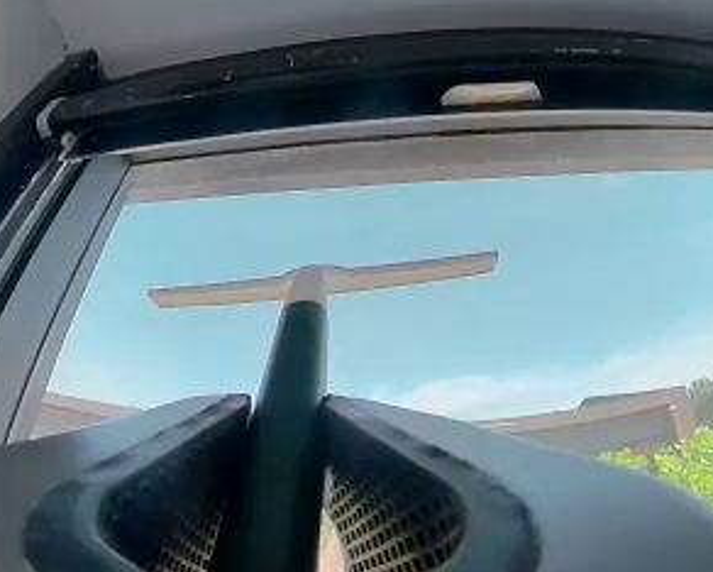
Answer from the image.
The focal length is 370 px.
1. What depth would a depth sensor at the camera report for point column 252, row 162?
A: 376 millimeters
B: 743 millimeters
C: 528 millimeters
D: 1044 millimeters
A: 376 millimeters
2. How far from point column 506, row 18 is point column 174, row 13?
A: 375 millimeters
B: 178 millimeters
A: 375 millimeters
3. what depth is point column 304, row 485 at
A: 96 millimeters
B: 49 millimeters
A: 96 millimeters
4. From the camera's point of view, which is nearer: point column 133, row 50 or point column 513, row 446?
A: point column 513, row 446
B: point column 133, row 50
A: point column 513, row 446
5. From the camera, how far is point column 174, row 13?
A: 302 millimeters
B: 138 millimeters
A: 302 millimeters
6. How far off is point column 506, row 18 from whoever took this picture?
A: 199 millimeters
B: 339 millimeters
B: 339 millimeters
